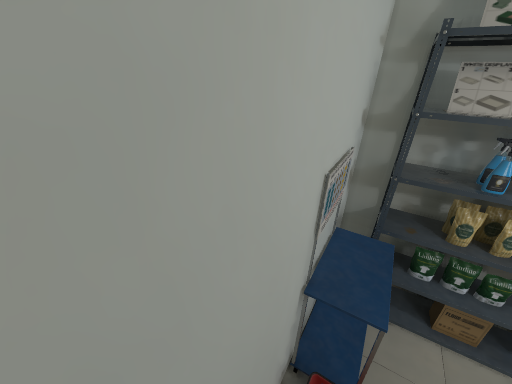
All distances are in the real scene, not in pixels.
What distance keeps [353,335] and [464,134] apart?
159.8 cm

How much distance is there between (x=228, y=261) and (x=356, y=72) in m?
1.01

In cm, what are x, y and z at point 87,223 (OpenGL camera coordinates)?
(-14.7, -2.8, -20.2)

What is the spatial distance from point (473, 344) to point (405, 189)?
1221 millimetres

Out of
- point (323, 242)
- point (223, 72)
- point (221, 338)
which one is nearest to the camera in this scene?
point (223, 72)

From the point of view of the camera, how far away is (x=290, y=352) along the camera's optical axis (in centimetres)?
153.6

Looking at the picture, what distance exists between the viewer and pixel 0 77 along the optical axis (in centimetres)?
13.7

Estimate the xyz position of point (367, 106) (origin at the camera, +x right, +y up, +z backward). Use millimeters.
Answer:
(806, 618, -1671)

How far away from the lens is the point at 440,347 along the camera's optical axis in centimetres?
176.3

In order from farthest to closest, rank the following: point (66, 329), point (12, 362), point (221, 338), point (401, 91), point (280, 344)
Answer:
point (401, 91)
point (280, 344)
point (221, 338)
point (66, 329)
point (12, 362)

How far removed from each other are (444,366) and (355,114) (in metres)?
1.88

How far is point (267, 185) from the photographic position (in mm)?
512

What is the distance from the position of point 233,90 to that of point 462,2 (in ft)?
6.14

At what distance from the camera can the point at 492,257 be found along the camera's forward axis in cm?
142.7

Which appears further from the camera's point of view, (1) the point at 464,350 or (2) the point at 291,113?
(1) the point at 464,350

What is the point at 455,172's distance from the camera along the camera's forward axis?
5.296ft

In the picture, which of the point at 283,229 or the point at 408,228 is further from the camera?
the point at 408,228

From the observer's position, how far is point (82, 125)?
18.0 centimetres

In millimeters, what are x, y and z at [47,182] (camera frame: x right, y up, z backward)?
(-153, 7, -170)

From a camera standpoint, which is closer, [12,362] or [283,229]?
[12,362]

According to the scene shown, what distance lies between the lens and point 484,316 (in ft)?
4.97

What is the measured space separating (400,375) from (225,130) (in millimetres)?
2103

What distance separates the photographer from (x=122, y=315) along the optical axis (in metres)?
0.26
